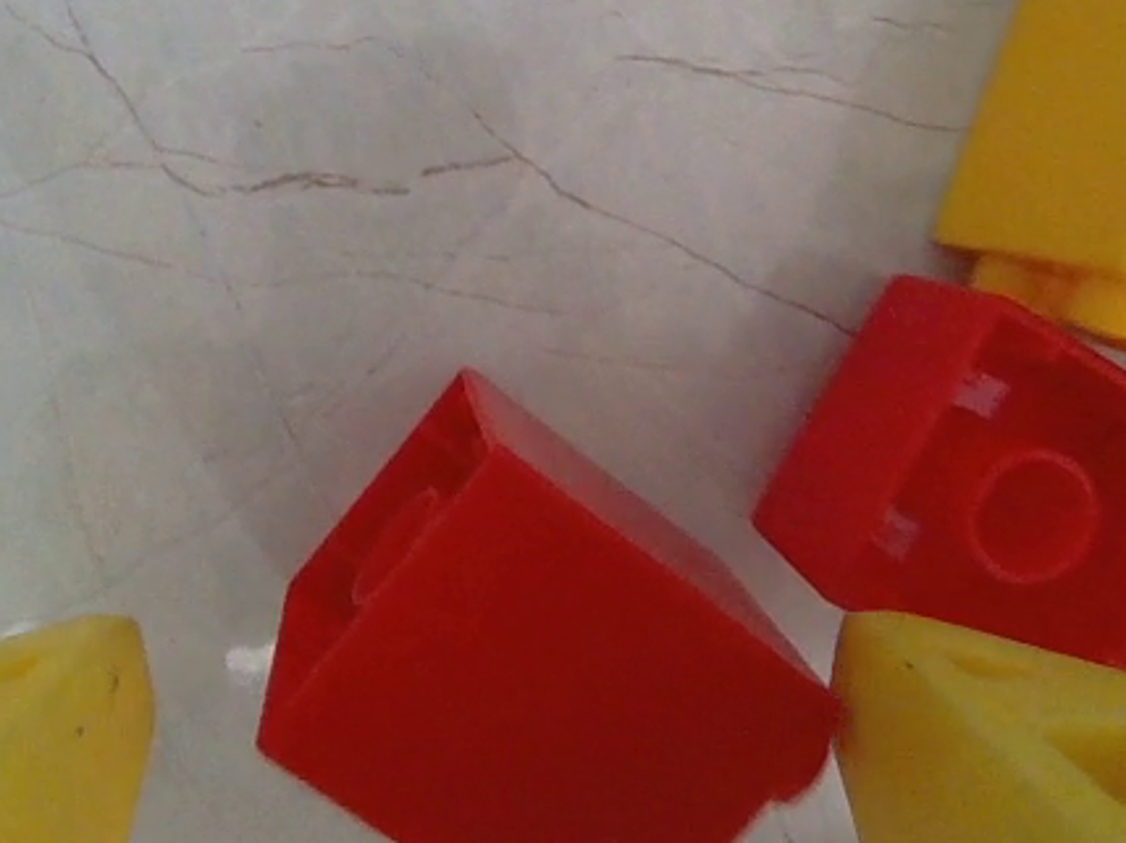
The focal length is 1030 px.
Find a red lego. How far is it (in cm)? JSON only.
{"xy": [528, 681], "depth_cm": 8.2}
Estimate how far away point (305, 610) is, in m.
0.10
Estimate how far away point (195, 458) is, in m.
0.11
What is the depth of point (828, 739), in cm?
8.5
